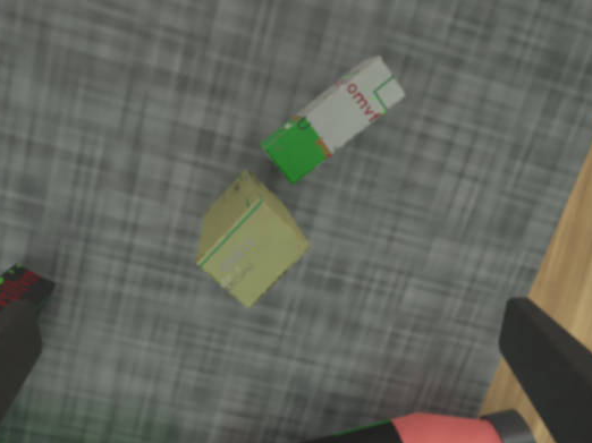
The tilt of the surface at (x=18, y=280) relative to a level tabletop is 90°.
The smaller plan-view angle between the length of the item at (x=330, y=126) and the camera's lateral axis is 37°.
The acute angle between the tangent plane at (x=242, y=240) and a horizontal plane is 0°.
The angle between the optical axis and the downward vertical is 14°.
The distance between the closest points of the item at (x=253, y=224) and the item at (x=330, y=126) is 8 mm.
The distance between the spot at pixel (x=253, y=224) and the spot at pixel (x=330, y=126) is 65 mm.
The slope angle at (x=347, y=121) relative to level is 0°.
